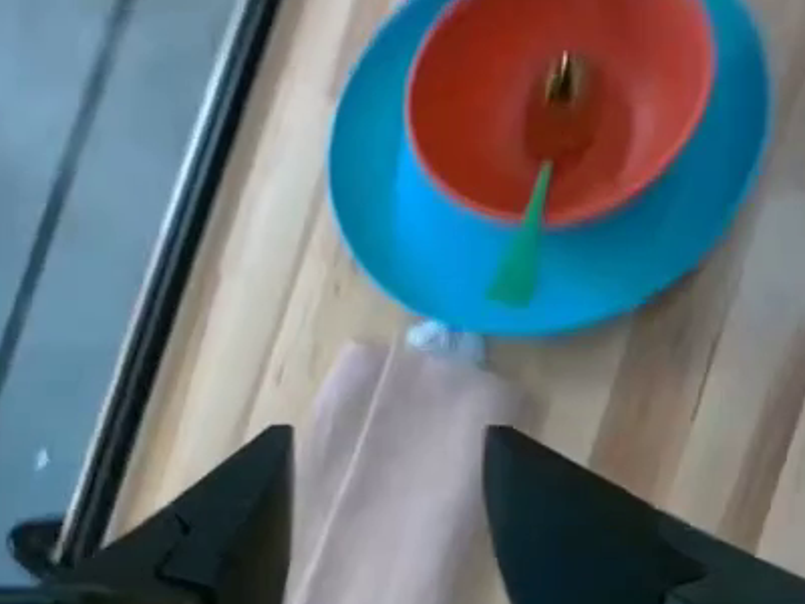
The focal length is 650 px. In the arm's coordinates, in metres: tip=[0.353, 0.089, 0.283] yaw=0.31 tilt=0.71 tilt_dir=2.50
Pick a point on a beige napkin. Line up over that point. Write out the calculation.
Beige napkin: pixel (409, 403)
Spot straight below the gripper: (594, 475)
Offset right in the image ≈ -0.102 m
Offset up in the image ≈ 0.045 m
Image right, in the arm's axes = (cos(yaw), sin(yaw)) = (cos(0.31), sin(0.31)) = (0.952, 0.305)
Image up, in the arm's axes = (-sin(yaw), cos(yaw)) = (-0.305, 0.952)
Move = offset right · image right + offset up · image up = -0.102 · (0.952, 0.305) + 0.045 · (-0.305, 0.952) = (-0.111, 0.012) m
Goal = tip + move = (0.353, 0.089) + (-0.111, 0.012) = (0.242, 0.101) m
Length of the move = √((-0.111)² + 0.012²) = 0.112 m
Lined up to begin with (within 0.02 m)? 0.112 ≥ 0.02, so no
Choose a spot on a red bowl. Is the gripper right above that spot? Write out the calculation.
Red bowl: pixel (628, 21)
Spot straight below the gripper: (594, 475)
Offset right in the image ≈ 0.044 m
Offset up in the image ≈ 0.245 m
Image right, in the arm's axes = (cos(yaw), sin(yaw)) = (cos(0.31), sin(0.31)) = (0.952, 0.305)
Image up, in the arm's axes = (-sin(yaw), cos(yaw)) = (-0.305, 0.952)
Move = offset right · image right + offset up · image up = 0.044 · (0.952, 0.305) + 0.245 · (-0.305, 0.952) = (-0.033, 0.247) m
Goal = tip + move = (0.353, 0.089) + (-0.033, 0.247) = (0.320, 0.336) m
Length of the move = √((-0.033)² + 0.247²) = 0.249 m
Lined up (within 0.02 m)? 0.249 ≥ 0.02, so no
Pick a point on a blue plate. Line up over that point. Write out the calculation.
Blue plate: pixel (427, 248)
Spot straight below the gripper: (594, 475)
Offset right in the image ≈ -0.088 m
Offset up in the image ≈ 0.145 m
Image right, in the arm's axes = (cos(yaw), sin(yaw)) = (cos(0.31), sin(0.31)) = (0.952, 0.305)
Image up, in the arm's axes = (-sin(yaw), cos(yaw)) = (-0.305, 0.952)
Move = offset right · image right + offset up · image up = -0.088 · (0.952, 0.305) + 0.145 · (-0.305, 0.952) = (-0.128, 0.111) m
Goal = tip + move = (0.353, 0.089) + (-0.128, 0.111) = (0.225, 0.200) m
Length of the move = √((-0.128)² + 0.111²) = 0.169 m
Lined up to begin with (within 0.02 m)? 0.169 ≥ 0.02, so no
